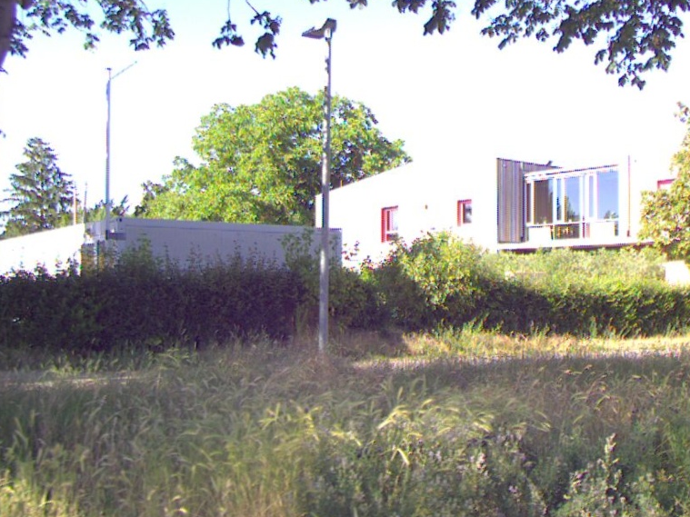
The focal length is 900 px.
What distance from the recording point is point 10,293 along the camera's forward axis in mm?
14967

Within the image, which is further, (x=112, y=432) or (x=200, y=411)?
(x=112, y=432)

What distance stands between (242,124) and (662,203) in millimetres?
36299

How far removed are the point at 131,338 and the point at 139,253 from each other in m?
1.56

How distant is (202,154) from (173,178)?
6.34 m

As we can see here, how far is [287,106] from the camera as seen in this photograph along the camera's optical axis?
6175 centimetres

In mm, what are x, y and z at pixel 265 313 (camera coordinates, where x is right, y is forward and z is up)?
(-1554, 17440, -1046)

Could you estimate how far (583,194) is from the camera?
42982 mm

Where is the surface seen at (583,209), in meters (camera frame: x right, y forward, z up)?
(11.37, 42.93, 2.24)

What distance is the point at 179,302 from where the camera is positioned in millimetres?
16475

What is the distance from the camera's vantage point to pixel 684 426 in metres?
6.55

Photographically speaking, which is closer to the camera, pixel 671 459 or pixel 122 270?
pixel 671 459

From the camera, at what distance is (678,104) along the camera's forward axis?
27608 millimetres

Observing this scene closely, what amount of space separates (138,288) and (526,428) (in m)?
10.8

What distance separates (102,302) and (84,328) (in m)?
0.56

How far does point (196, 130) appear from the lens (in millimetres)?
65166

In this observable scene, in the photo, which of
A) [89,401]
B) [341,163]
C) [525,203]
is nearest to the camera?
[89,401]

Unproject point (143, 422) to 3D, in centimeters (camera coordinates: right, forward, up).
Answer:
(-145, 638, -114)

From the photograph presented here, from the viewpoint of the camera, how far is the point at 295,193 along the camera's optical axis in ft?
223

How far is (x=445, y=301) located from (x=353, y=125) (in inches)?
1739

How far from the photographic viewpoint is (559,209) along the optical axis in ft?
145

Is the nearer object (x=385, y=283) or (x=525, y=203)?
(x=385, y=283)

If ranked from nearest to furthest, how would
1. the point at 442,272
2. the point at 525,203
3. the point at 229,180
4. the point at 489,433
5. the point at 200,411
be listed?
the point at 489,433 < the point at 200,411 < the point at 442,272 < the point at 525,203 < the point at 229,180
